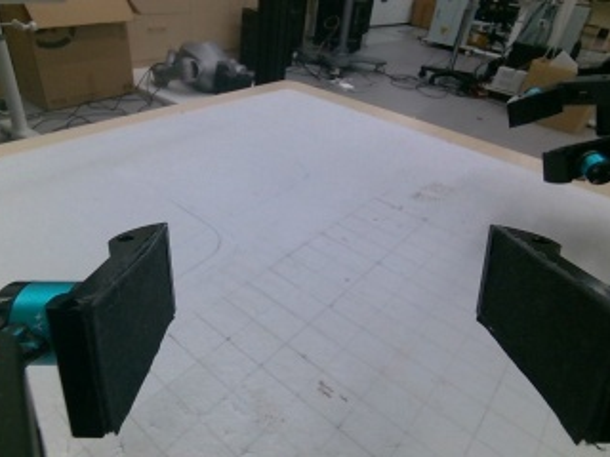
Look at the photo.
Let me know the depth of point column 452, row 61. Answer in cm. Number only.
349.2
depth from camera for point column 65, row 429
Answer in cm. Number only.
16.8
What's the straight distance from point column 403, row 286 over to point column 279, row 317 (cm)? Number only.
8.7
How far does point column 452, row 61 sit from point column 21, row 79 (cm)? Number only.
310.9
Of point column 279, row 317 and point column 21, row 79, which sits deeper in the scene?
point column 21, row 79
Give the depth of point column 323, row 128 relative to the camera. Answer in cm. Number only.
49.6
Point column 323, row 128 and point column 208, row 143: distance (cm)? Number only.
14.6
